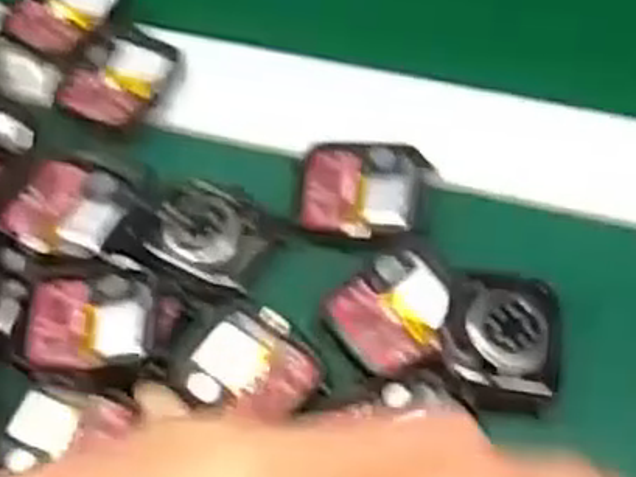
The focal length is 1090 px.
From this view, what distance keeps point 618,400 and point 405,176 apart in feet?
0.397

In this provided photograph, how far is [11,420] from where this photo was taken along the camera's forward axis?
0.341 meters

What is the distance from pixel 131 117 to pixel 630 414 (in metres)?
0.212

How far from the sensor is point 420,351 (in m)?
0.332

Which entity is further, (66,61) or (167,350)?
(66,61)

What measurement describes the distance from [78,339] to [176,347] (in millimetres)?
30

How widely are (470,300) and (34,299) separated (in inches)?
5.43

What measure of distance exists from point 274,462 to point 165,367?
0.129m

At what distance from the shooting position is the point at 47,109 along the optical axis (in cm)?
40.7

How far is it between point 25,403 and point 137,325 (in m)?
0.042

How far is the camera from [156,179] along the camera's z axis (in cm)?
37.7

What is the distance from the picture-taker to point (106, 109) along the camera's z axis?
398 millimetres

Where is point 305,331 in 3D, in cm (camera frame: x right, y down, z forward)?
(-0.4, 3.0, 34.3)

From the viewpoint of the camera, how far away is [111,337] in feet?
1.127

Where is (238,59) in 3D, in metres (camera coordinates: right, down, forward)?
(-0.029, -0.066, 0.417)

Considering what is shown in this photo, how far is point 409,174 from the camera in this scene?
371mm

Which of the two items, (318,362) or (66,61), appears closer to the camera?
(318,362)

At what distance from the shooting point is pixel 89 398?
0.340m

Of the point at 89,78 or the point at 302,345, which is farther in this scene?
the point at 89,78

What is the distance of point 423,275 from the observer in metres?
0.345

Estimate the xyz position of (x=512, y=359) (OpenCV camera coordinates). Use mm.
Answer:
(58, 36, 319)
